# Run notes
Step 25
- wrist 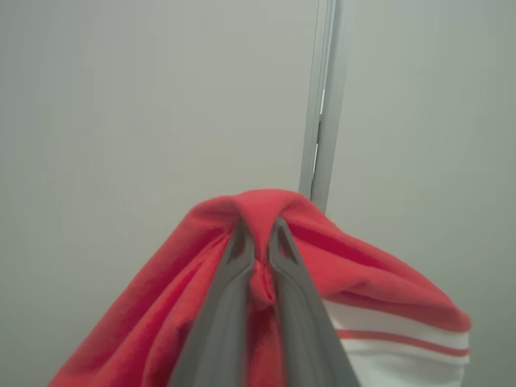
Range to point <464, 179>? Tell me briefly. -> Around 66 centimetres.
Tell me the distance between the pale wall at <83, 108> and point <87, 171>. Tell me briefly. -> Roughly 11 centimetres.
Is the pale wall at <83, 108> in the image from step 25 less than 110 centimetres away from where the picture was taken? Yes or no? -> yes
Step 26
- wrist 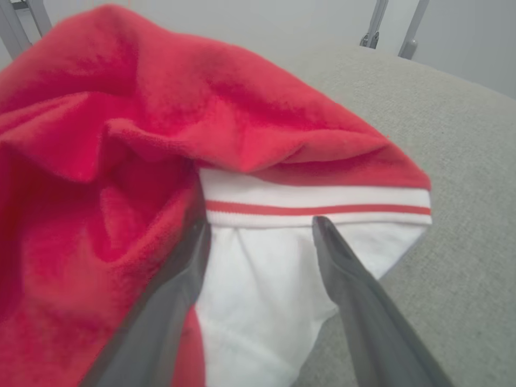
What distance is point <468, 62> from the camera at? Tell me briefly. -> About 74 centimetres from the camera.
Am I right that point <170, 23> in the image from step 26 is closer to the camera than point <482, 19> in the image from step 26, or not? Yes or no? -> yes
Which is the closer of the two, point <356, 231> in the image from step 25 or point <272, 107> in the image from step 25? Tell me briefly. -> Looks like point <272, 107> in the image from step 25.
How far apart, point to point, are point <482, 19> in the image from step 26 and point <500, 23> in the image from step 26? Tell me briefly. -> The distance is about 6 centimetres.
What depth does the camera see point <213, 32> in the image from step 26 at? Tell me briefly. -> The camera is 61 centimetres from point <213, 32> in the image from step 26.
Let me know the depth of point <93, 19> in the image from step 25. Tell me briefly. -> The camera is 45 centimetres from point <93, 19> in the image from step 25.
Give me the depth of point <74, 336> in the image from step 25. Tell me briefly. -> Depth: 55 centimetres.
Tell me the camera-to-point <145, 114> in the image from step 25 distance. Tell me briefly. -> Around 49 centimetres.
